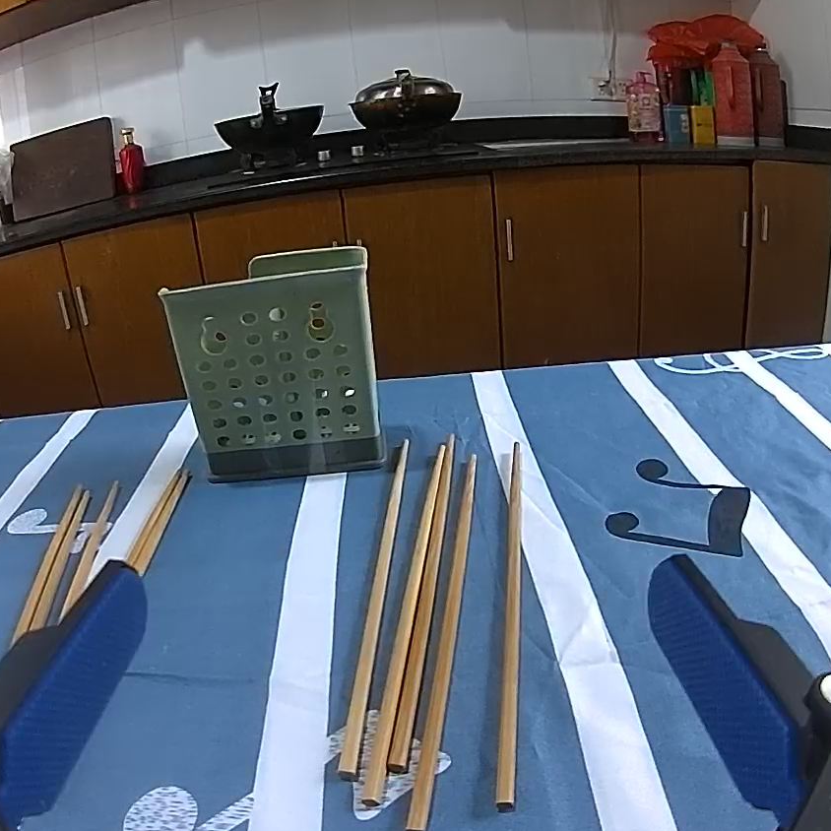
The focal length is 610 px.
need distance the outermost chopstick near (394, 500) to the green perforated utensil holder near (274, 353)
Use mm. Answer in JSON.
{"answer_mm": 118}
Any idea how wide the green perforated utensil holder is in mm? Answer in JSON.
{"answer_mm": 126}
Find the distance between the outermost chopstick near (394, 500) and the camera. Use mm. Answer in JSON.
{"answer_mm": 366}
